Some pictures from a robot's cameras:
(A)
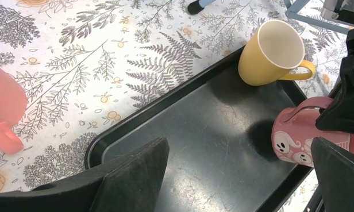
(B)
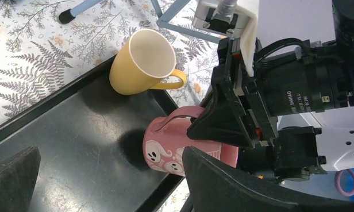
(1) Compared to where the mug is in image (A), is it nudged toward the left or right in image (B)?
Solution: Left.
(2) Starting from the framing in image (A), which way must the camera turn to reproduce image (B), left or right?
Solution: Right.
